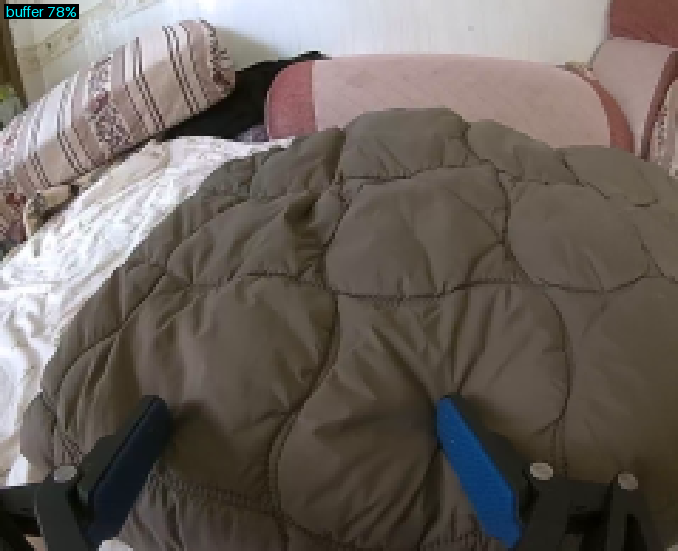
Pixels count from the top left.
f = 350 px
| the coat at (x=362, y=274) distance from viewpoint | 13.7 centimetres |
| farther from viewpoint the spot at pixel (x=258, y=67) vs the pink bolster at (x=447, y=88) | the spot at pixel (x=258, y=67) |
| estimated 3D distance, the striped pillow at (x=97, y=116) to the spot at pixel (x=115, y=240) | 32.8 centimetres |
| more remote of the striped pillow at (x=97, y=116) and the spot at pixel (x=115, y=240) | the striped pillow at (x=97, y=116) |
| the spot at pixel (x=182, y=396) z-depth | 10.0 centimetres |
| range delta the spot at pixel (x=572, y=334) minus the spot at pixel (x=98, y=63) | -47.0 centimetres |
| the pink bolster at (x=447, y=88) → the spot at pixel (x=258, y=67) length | 44.2 centimetres |
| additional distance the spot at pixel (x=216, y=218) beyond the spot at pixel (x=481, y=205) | 3.8 centimetres |
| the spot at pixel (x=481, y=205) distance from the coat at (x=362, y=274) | 7.8 centimetres |
